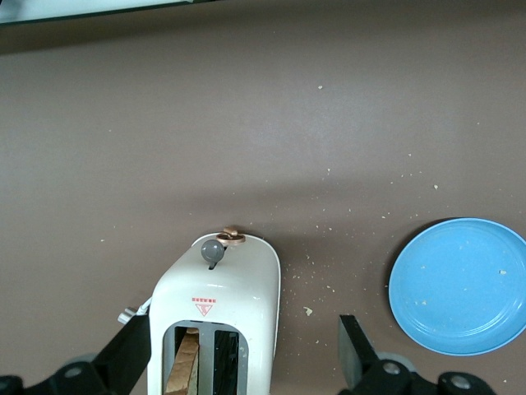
(1) Lateral offset, tool tip to the blue plate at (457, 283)? Tell me briefly.
Solution: Estimate: 28.2 cm right.
(2) Depth estimate for the blue plate, please. Tell me briefly.
Solution: Depth: 44.9 cm.
